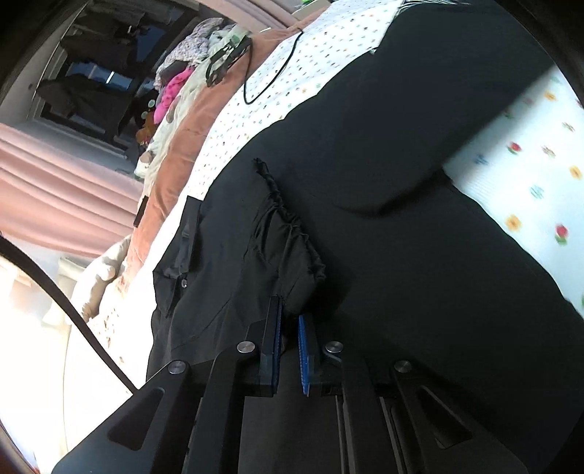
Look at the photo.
Estimate depth: the black cloth at (288, 248). Report lengths in inches.
5.2 inches

Range to the surface at (257, 108), in inches?
10.5 inches

Tell me by how much the surface at (202, 121) is farther from the camera than the surface at (483, 316). Report lengths in inches.
14.5 inches

What's nearer the camera in this picture, the surface at (185, 94) or the surface at (403, 290)?
the surface at (403, 290)

When you look at this picture and think about how far things are from the camera, which would you say is nearer, the surface at (165, 115) or the surface at (434, 272)?
the surface at (434, 272)

Give the 3D distance separating the surface at (185, 94) and the black cloth at (288, 248). Report lengths in inches.
35.2 inches

Distance between the surface at (483, 316) and the surface at (257, 108) please
Report lengths in inches.
12.6 inches

In three-dimensional space, how far apart are the surface at (434, 272) and the surface at (202, 121), in inches?
20.8 inches

